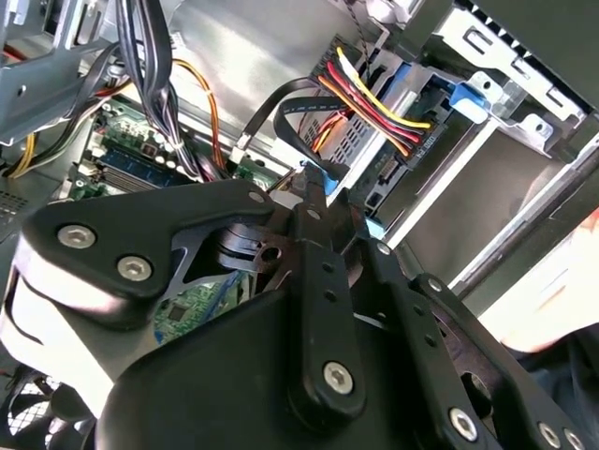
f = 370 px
Is the distance from the camera to the spot at pixel (x=343, y=68) smaller than the distance from the camera to the spot at pixel (x=541, y=20)?
=> nope
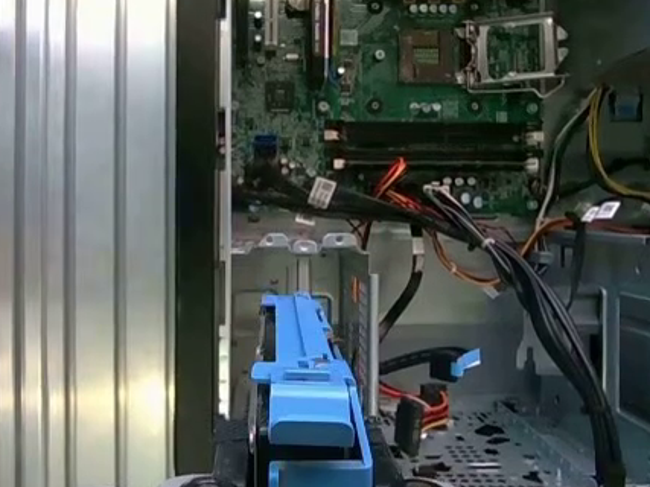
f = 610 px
Is the distance from the camera to the spot at pixel (x=375, y=326) smaller than the distance from the camera to the spot at pixel (x=271, y=426)?
=> nope
